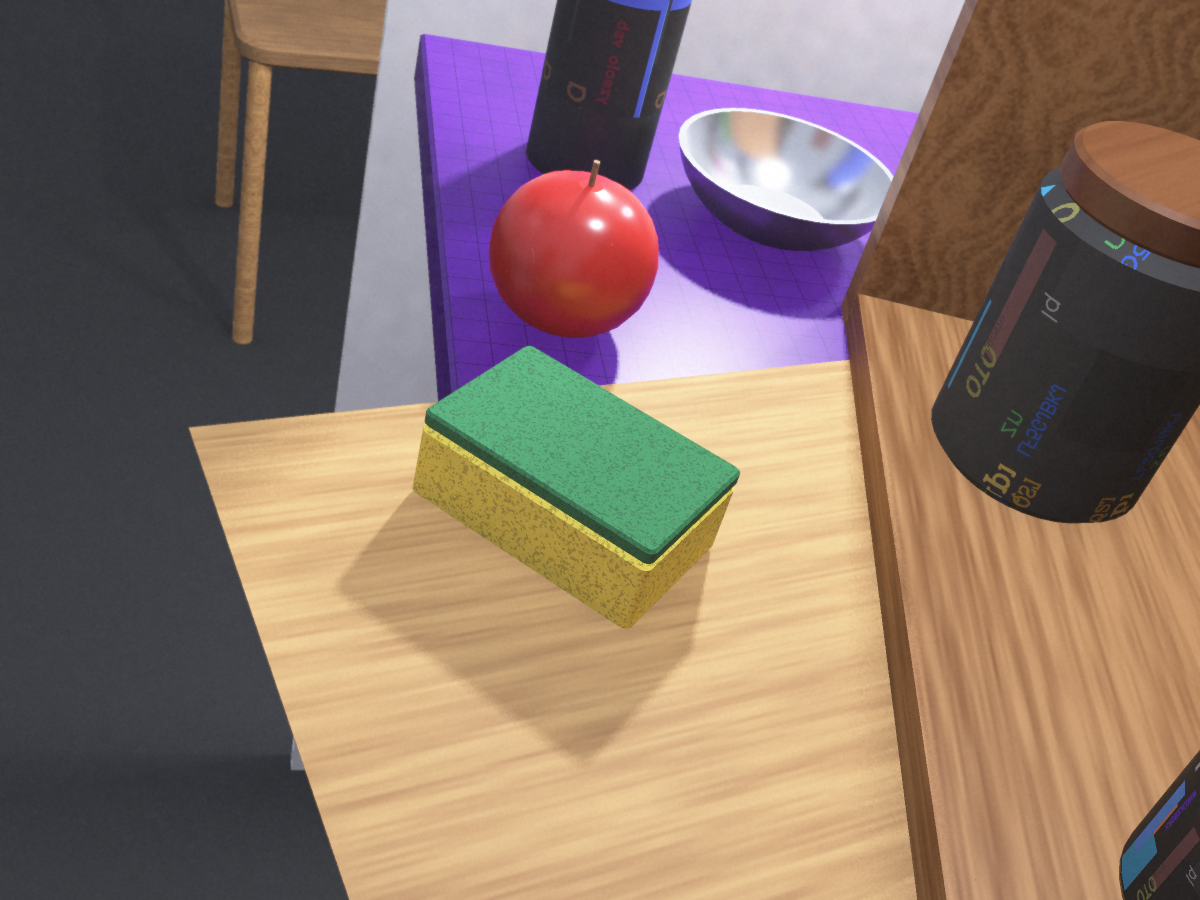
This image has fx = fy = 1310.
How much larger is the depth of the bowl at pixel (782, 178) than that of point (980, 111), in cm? 15.0 cm behind.
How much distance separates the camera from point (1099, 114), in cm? Roughly 51.7 cm.
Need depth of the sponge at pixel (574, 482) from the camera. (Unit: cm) Close to 40.4 cm.
